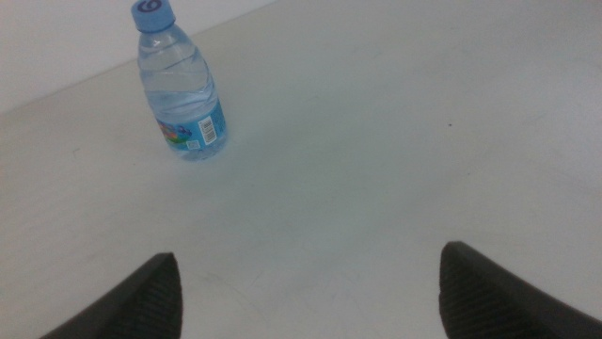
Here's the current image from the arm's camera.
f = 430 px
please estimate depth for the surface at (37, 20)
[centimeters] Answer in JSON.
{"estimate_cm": 49.3}
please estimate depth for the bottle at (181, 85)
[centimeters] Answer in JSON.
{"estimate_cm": 38.8}
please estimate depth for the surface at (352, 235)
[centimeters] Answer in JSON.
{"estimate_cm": 38.8}
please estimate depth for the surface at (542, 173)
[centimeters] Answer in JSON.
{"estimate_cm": 41.3}
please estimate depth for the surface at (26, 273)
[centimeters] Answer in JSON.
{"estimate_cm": 39.4}
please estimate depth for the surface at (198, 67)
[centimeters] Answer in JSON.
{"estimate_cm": 39.4}
